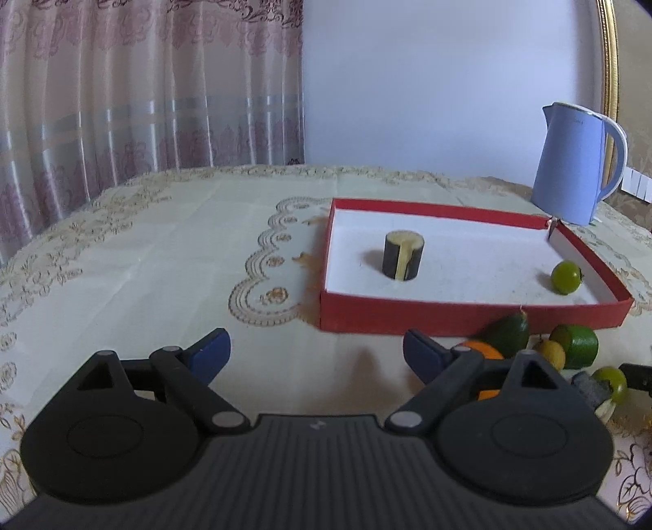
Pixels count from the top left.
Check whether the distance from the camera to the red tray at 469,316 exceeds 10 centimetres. Yes
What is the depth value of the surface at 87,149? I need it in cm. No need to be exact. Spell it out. Fifty-six centimetres
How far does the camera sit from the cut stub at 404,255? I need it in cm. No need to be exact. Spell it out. Twenty-five centimetres
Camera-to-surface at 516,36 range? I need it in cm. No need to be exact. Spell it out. Seventy-one centimetres
